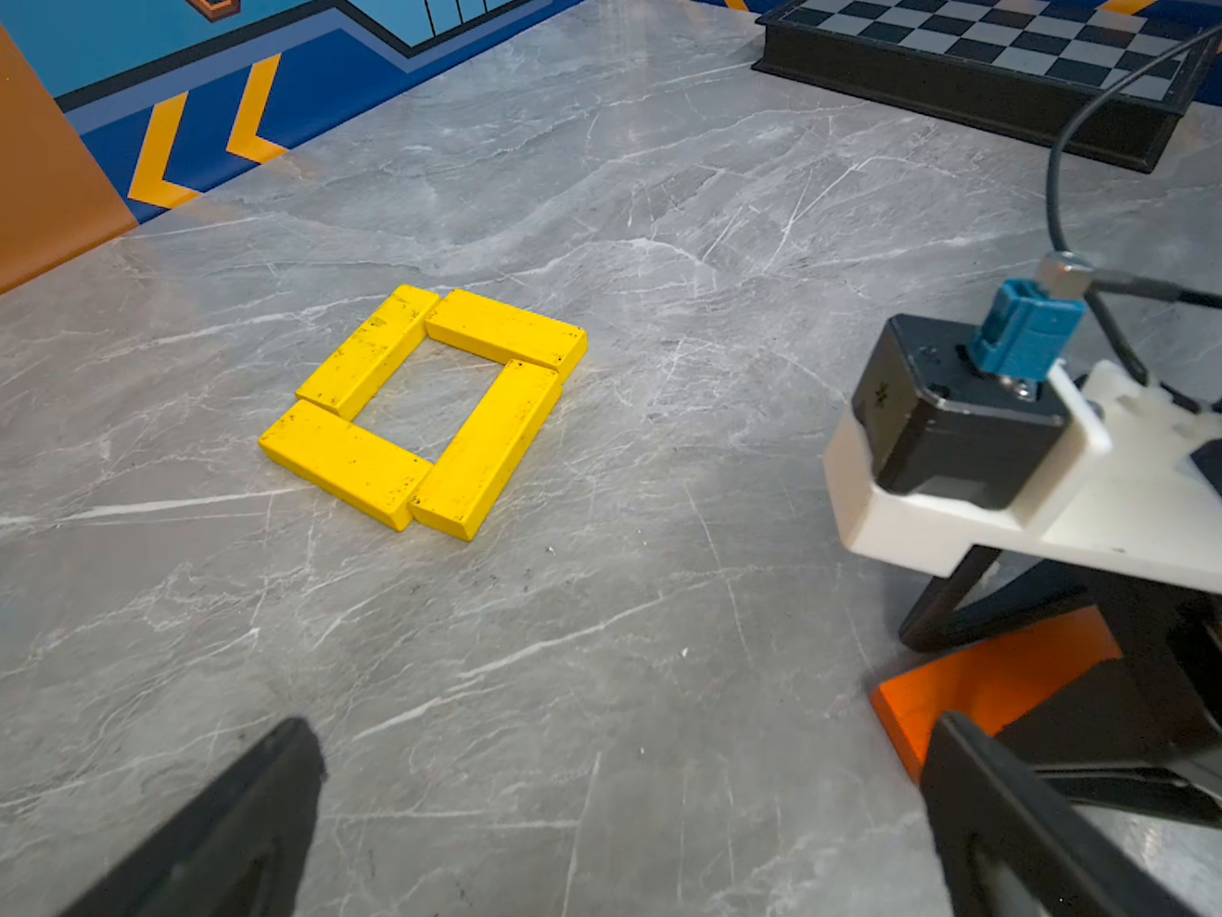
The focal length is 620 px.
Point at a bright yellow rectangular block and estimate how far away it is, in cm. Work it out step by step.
Position in the image: (325, 449)
Edges: (329, 492), (361, 429)
Size in the image = √((361 - 329)² + (492 - 429)²) = 71 px
Real size ≈ 3.1 cm
Depth = focal length × real size / size in the image = 620 × 3.1 / 71 = 27.1 cm
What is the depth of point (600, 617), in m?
0.25
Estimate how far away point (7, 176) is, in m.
0.44
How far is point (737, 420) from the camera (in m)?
0.31
